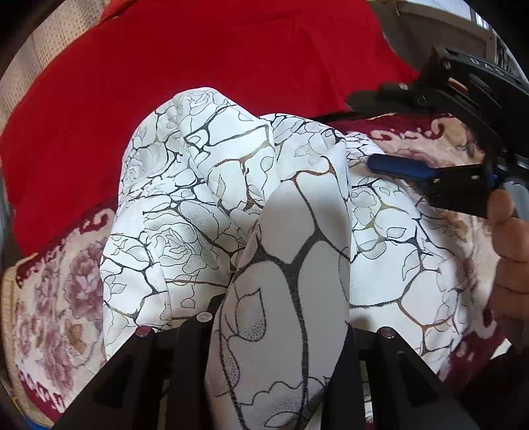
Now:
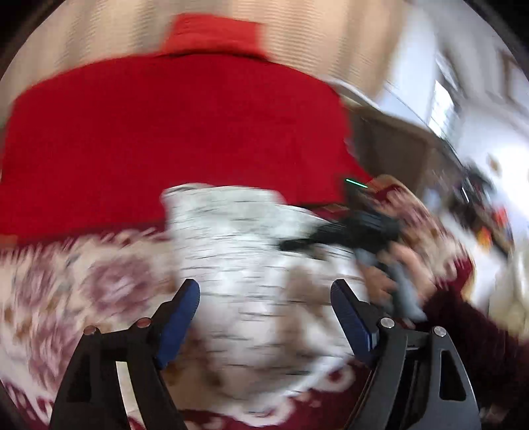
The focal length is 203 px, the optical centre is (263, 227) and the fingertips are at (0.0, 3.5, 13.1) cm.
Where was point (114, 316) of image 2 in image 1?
[85, 314]
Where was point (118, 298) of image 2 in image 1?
[89, 293]
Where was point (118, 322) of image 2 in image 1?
[88, 322]
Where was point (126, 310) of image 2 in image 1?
[94, 306]
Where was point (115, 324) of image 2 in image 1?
[85, 324]
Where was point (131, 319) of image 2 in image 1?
[96, 316]
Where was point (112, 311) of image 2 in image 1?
[84, 310]
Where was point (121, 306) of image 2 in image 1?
[91, 302]
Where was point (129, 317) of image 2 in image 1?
[96, 314]
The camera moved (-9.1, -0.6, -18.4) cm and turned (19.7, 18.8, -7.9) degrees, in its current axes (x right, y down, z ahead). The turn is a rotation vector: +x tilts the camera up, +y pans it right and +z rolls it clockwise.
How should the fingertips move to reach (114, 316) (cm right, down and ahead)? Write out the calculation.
Same point in image 1: (85, 314)
Lens distortion: too large to triangulate
Estimated depth: about 21.9 cm
Right of the camera: about -22.1 cm
Down from the camera: about 13.2 cm
Offset = (right, down, depth) - fingertips = (-22.1, 13.2, 21.9) - (0.0, 3.5, 13.1) = (-22.1, 9.7, 8.8) cm
Between the fingers? no
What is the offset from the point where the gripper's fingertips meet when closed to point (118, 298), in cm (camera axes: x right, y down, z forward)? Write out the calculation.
Same point in image 1: (89, 293)
Lens distortion: too large to triangulate
Estimated depth: about 24.4 cm
Right of the camera: about -22.8 cm
Down from the camera: about 11.2 cm
Offset = (right, down, depth) - fingertips = (-22.8, 11.2, 24.4) - (0.0, 3.5, 13.1) = (-22.8, 7.7, 11.3) cm
Between the fingers? no
